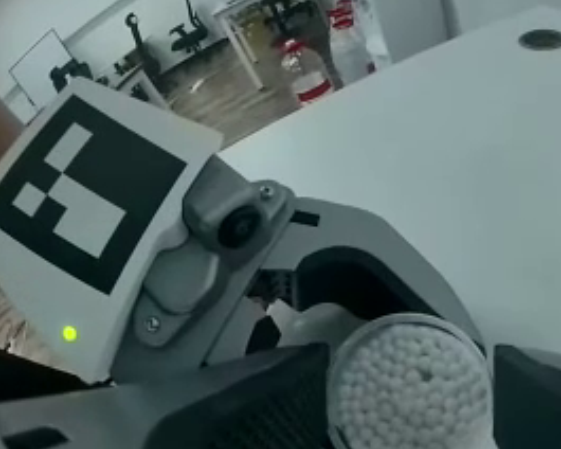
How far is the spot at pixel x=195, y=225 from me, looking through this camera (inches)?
4.5 inches

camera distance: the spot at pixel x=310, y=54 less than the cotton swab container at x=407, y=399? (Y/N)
N

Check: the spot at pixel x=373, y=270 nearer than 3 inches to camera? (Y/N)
N

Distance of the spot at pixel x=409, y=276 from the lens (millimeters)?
127 millimeters

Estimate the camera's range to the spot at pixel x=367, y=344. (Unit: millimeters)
110 millimeters

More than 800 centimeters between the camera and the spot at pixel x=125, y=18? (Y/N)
N

